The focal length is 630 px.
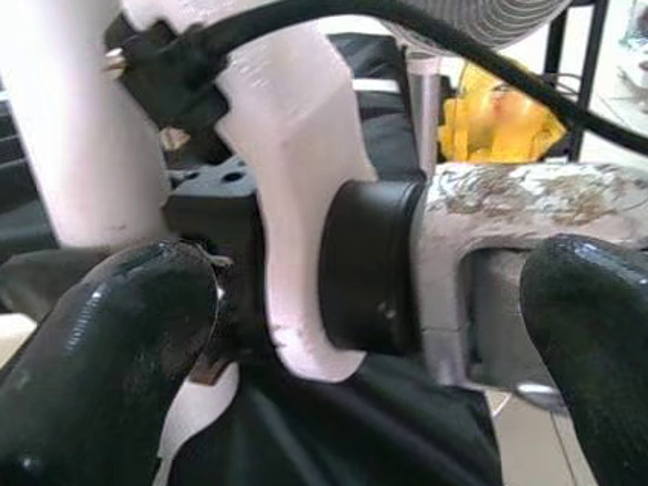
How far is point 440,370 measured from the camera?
14.8 cm

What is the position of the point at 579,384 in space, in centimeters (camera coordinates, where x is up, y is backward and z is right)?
(-1.9, -8.5, 3.5)

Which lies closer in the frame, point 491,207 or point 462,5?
point 491,207

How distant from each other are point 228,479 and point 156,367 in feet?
0.428

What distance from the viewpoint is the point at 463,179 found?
0.146 metres

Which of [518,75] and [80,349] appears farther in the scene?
[518,75]

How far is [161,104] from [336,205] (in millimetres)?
46

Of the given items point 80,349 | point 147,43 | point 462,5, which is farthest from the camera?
point 462,5

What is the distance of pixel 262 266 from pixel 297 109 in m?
0.037

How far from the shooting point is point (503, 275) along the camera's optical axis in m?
0.134

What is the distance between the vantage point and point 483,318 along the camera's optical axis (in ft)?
0.461

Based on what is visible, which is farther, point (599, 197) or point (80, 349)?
point (599, 197)

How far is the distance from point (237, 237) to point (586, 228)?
7.4 centimetres

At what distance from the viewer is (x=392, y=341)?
0.143 meters

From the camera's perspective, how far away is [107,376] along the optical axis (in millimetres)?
67

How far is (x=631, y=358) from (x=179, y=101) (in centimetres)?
8.9

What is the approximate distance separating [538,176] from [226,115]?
0.238 feet

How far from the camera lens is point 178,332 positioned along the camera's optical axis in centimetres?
8.6

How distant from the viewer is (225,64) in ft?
0.384

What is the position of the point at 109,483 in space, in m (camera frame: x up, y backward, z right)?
(-0.025, -0.065, -0.023)

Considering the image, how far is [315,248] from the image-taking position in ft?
0.464

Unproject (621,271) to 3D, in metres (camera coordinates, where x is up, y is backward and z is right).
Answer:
(-0.004, -0.080, 0.038)

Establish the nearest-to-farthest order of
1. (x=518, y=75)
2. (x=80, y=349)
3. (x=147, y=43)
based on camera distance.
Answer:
1. (x=80, y=349)
2. (x=147, y=43)
3. (x=518, y=75)
